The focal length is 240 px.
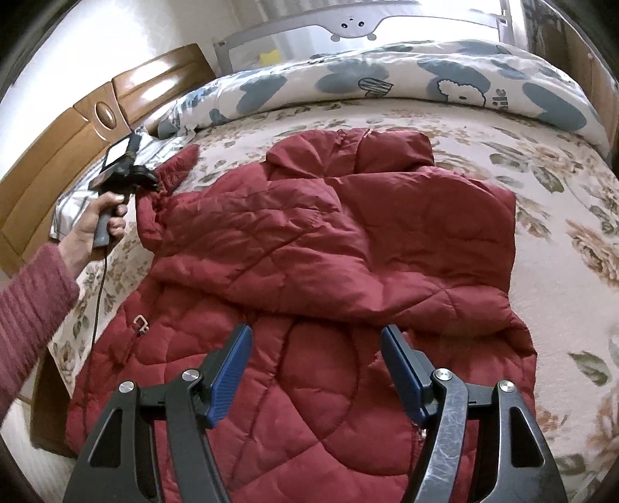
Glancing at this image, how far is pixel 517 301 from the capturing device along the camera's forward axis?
0.562 feet

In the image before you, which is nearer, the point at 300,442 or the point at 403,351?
the point at 403,351

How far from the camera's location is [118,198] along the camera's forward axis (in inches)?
10.93

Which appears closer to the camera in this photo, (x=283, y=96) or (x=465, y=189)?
(x=465, y=189)

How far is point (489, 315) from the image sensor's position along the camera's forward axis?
0.138 meters

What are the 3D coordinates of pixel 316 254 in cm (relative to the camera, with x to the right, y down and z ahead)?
(0.2, -0.9, 19.5)

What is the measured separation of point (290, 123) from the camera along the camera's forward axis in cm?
56.2

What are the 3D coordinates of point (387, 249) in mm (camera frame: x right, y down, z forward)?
(63, -13, 198)

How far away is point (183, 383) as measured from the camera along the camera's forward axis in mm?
67

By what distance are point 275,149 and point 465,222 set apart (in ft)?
0.945

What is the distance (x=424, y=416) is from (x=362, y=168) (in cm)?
28.9

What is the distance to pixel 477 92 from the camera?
1.339ft

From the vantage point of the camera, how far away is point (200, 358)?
0.584 feet

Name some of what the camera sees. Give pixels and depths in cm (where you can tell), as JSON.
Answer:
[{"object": "rolled duvet", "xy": [387, 85], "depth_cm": 50.3}, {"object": "wooden headboard", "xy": [77, 128]}, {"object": "jacket", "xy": [332, 247], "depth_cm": 19.8}, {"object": "bed", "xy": [560, 240]}]

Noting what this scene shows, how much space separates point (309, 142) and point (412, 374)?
1.128 ft

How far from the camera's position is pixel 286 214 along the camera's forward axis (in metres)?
0.221

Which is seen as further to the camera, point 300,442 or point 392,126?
point 392,126

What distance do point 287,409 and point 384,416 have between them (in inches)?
2.61
